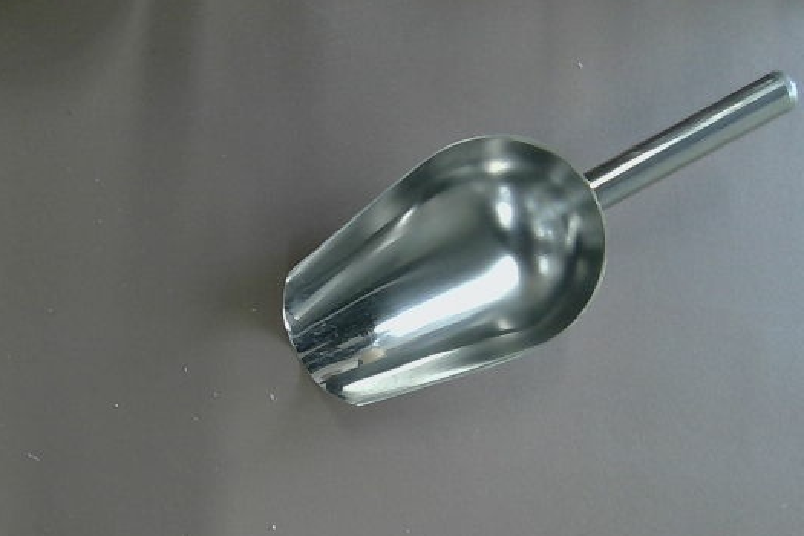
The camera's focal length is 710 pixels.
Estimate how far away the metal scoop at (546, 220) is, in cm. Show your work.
True span ≈ 8.2 cm
Endpoints: (490, 136), (594, 291)
Apparent span = √((594 - 490)² + (291 - 136)²) = 187 px
Depth = focal length × true span / apparent span = 710 × 8.2 / 187 = 31.1 cm
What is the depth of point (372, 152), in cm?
34.9
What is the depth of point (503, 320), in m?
0.32
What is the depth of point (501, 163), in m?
0.31
